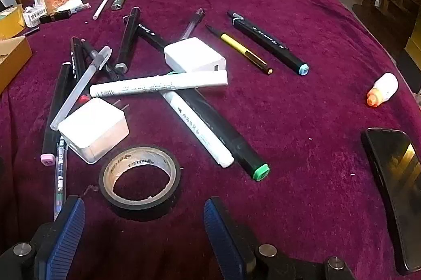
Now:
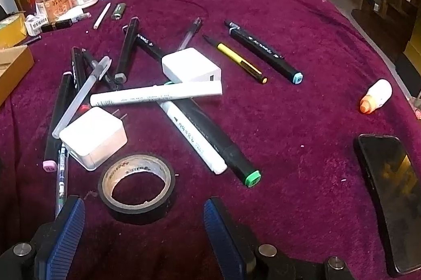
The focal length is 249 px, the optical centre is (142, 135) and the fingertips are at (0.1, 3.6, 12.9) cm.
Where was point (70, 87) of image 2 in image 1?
[69, 77]
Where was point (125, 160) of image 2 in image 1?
[127, 153]
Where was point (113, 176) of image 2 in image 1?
[114, 170]
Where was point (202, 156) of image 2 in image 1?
[207, 148]
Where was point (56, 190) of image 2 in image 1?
[55, 185]
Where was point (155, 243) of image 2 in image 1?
[159, 241]
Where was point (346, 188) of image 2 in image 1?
[355, 183]
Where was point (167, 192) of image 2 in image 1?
[172, 187]
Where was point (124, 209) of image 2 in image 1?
[126, 205]
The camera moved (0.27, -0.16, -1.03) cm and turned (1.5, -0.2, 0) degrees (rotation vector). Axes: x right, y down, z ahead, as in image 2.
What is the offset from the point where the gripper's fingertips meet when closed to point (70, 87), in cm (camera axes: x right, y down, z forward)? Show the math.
In image 1: (69, 77)
Lens distortion: small
With the camera's turn undone = (69, 77) rotated by (-1.5, 0.2, 0) degrees = (70, 84)
Parallax in y = 84 - 87 = -3 px, too small to triangulate
Depth: about 29.4 cm
Right of the camera: about -8.9 cm
Down from the camera: about -5.9 cm
From the fingertips = (right, down, depth) - fingertips = (-8.9, -5.9, 29.4) - (0.1, 3.6, 12.9) = (-9.0, -9.5, 16.5) cm
Is that point where the fingertips would close? no
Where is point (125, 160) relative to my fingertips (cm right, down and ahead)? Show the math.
In image 1: (127, 153)
Lens distortion: small
With the camera's turn undone = (127, 153) rotated by (-1.5, 0.2, 0) degrees = (128, 160)
Parallax in x = 128 - 125 = 3 px, too small to triangulate
Depth: about 20.1 cm
Right of the camera = (x - centre x) * depth / focal length = (125 - 142) * 20.1 / 249 = -1.4 cm
Down from the camera = (y - centre y) * depth / focal length = (160 - 135) * 20.1 / 249 = 2.0 cm
From the fingertips = (right, down, depth) - fingertips = (-1.4, 2.0, 20.1) - (0.1, 3.6, 12.9) = (-1.5, -1.6, 7.2) cm
Is that point where the fingertips would close? no
